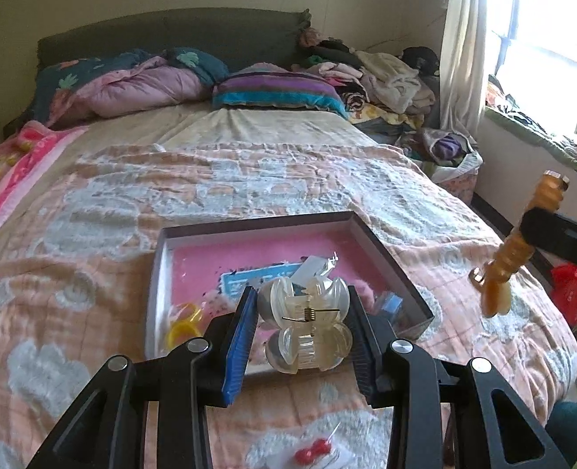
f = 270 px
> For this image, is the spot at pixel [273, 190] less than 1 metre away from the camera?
Yes
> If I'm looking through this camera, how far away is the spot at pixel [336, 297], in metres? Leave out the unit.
0.11
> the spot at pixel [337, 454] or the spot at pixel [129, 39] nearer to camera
spot at pixel [337, 454]
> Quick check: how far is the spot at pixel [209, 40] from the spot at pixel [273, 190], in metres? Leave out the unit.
1.68
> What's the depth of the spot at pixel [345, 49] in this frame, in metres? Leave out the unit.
1.64
